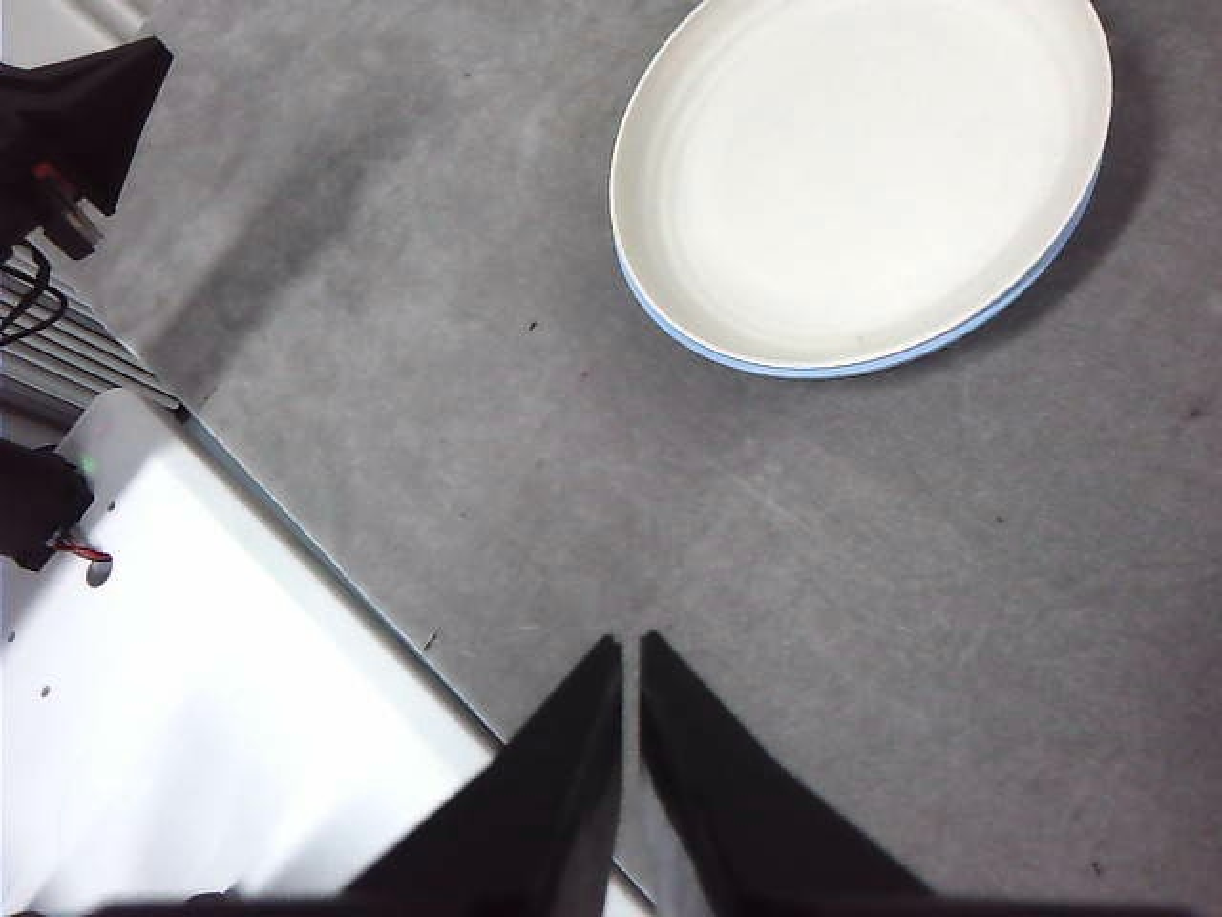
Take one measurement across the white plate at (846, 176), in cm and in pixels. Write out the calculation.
Actual span ~ 19.7 cm
Edge pixels: (611, 188), (1091, 188)
Span in pixels = 1091 - 611 = 480 px
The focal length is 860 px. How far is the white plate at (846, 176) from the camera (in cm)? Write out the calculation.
Distance from the camera = focal length * actual span / span in pixels = 860 * 19.7 / 480 = 35.3 cm
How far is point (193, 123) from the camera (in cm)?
59.1
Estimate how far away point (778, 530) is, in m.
0.342
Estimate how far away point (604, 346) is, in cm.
40.4
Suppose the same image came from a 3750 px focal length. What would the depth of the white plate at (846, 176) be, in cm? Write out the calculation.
Distance from the camera = focal length * actual span / span in pixels = 3750 * 19.7 / 480 = 153.9 cm
